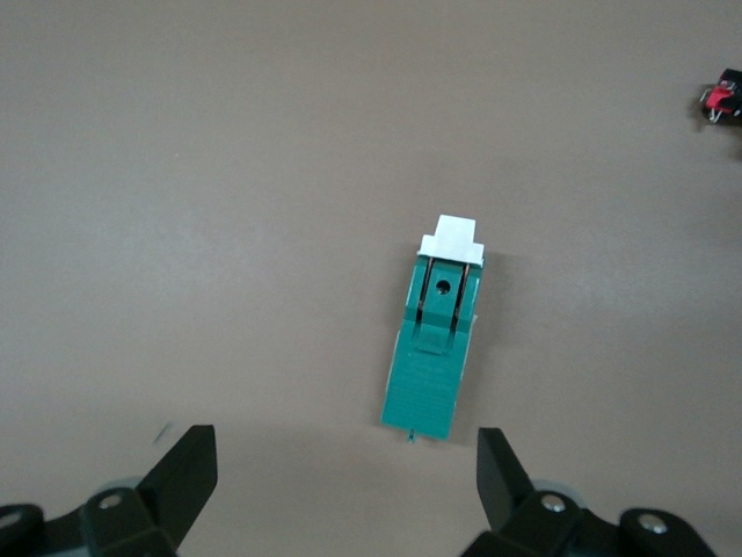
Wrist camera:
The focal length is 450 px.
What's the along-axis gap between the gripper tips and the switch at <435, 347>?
0.117 m or so.
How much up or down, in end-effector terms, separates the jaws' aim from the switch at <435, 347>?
Moving 0.012 m up aligns it.
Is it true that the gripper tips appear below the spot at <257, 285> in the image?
Yes.
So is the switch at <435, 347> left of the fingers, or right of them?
My answer: right.
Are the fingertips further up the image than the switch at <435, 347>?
No.
